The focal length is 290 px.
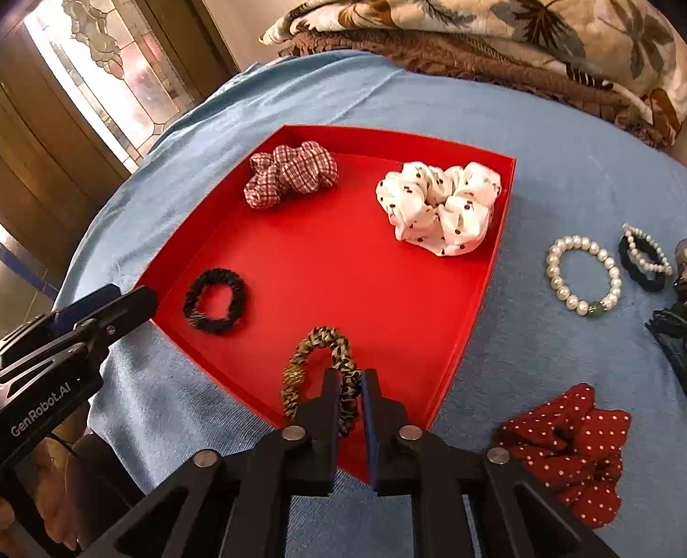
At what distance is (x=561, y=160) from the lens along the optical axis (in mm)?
213

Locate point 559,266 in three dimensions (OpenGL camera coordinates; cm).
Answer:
(15.4, 1.2, -16.0)

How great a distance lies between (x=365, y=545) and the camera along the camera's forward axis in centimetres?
9.8

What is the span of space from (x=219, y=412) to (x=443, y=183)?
21.6 centimetres

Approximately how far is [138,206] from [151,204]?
4.9cm

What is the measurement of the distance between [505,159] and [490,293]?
0.11 metres

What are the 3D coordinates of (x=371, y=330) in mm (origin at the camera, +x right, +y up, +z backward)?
(16, -30, -165)

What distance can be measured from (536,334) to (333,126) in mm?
243

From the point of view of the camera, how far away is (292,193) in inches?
9.84

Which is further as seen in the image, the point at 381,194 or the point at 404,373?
the point at 381,194

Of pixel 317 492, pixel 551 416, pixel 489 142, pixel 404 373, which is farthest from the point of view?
pixel 489 142

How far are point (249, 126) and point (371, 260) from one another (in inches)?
13.08

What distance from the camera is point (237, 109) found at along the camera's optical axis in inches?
17.91

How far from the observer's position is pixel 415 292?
17.2 cm

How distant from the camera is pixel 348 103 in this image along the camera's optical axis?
1.150ft

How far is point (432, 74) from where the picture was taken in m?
0.38

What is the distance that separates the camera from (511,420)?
0.12 m

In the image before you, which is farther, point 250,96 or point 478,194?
point 250,96

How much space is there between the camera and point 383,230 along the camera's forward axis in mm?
204

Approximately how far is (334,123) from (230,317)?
269 millimetres

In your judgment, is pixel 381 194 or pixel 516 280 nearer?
pixel 516 280

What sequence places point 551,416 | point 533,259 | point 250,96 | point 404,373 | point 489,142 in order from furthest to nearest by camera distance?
point 250,96
point 489,142
point 533,259
point 404,373
point 551,416

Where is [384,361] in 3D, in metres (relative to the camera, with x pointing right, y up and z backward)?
(0.023, -0.046, -0.154)
